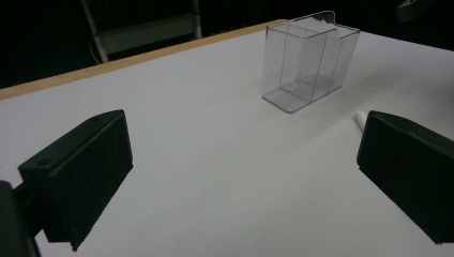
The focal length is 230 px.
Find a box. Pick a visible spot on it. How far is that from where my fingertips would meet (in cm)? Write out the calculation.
Where the fingertips would meet: at (237, 118), depth: about 10.8 cm
Box: at (311, 59), depth: about 28.5 cm
Forward = object depth - fingertip depth = 28.5 - 10.8 = 17.7 cm
Right of the fingertips: about 9.8 cm
Down from the fingertips: about -8.1 cm
Straight-line distance = sqrt(forward^2 + right^2 + down^2) = sqrt(17.7^2 + 9.8^2 + (-8.1)^2) = 21.8 cm
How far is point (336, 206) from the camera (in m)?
0.208
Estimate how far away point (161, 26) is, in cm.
172.7
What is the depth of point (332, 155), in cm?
25.7
